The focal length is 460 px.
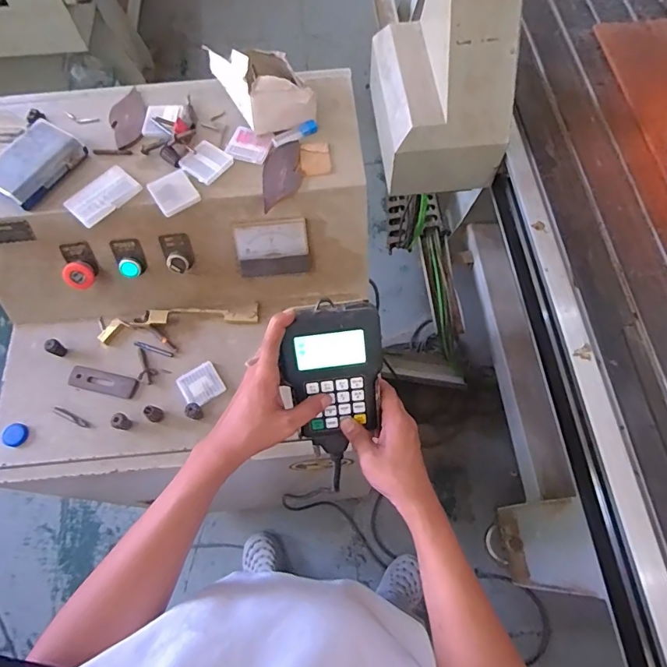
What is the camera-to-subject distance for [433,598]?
430 mm

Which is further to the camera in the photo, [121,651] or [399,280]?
[399,280]

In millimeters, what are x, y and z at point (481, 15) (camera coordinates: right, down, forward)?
(296, -638, 913)

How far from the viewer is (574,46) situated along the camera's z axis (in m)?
1.20

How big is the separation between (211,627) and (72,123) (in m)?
0.69

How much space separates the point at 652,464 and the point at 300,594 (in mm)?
650

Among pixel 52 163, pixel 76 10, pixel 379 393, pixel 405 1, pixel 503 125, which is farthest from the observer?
pixel 405 1

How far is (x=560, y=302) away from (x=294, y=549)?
41.87 inches

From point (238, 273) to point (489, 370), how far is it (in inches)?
43.15

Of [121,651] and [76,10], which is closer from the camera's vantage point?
[121,651]

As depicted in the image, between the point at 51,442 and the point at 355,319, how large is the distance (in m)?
0.47

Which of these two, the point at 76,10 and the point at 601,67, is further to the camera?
the point at 76,10

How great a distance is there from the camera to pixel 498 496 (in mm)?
1432

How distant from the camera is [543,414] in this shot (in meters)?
1.21

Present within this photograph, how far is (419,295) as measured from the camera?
173.6 cm

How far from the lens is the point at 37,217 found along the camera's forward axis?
59.9cm

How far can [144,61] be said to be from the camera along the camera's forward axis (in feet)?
7.72

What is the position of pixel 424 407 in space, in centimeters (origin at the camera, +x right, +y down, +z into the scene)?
(32.5, 26.7, 163.3)

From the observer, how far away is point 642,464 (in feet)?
2.54

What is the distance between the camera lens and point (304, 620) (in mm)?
401

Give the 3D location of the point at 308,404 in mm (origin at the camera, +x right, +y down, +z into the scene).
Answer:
(-26, 75, 477)

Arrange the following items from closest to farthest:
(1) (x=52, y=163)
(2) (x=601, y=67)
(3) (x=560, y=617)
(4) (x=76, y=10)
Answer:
(1) (x=52, y=163) → (2) (x=601, y=67) → (3) (x=560, y=617) → (4) (x=76, y=10)

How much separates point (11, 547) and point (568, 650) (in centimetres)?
170.4
